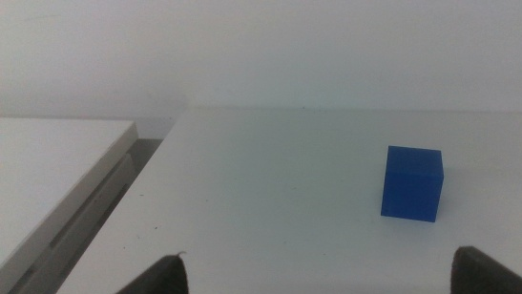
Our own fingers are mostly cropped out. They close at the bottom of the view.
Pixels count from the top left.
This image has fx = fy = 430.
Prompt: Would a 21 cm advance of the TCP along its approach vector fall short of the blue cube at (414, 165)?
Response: Yes

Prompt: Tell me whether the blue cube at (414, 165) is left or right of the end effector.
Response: right

